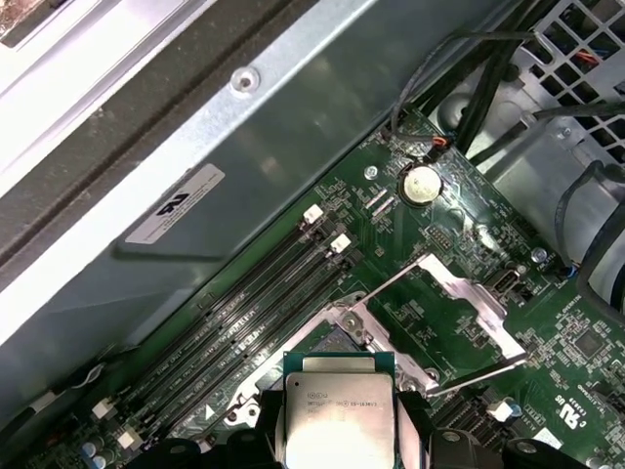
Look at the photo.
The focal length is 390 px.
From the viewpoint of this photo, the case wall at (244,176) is 12.4 cm away.
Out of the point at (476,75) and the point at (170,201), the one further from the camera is the point at (476,75).
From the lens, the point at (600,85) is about 18.8 cm away.
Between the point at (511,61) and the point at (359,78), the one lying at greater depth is the point at (511,61).
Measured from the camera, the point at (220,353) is 21.1 cm away.
